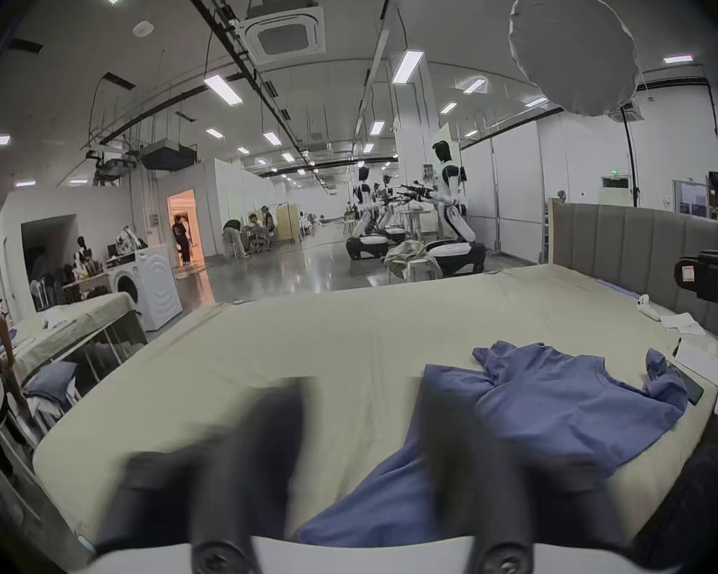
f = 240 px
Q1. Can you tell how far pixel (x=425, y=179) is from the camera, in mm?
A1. 5466 mm

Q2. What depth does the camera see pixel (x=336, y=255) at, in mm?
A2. 4901 mm

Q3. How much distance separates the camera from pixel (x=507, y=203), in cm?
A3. 284.9 cm

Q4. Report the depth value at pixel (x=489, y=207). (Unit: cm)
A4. 333.8 cm

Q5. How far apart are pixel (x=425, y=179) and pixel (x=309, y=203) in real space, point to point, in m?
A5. 3.844 m

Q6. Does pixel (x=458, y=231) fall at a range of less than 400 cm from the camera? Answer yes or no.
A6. Yes

